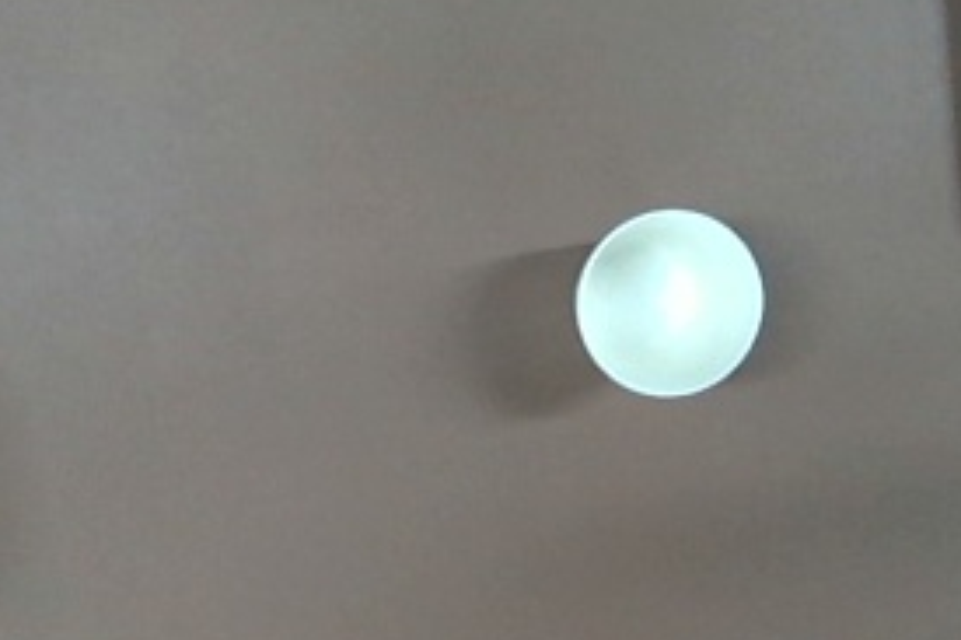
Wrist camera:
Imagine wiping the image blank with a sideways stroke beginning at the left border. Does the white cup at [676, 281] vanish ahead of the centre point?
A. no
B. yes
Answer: A. no
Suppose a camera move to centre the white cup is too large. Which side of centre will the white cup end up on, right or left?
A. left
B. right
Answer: A. left
